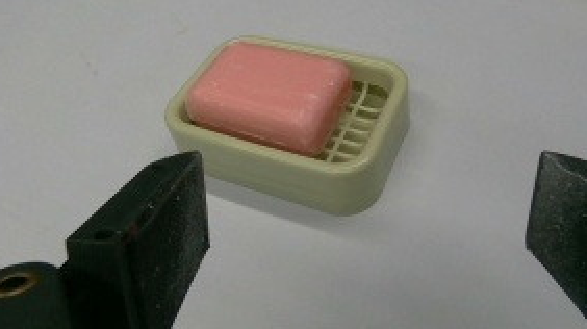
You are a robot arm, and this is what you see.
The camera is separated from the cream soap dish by 21.2 cm.
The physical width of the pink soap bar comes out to 7.6 cm.
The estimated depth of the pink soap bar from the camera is 22.6 cm.
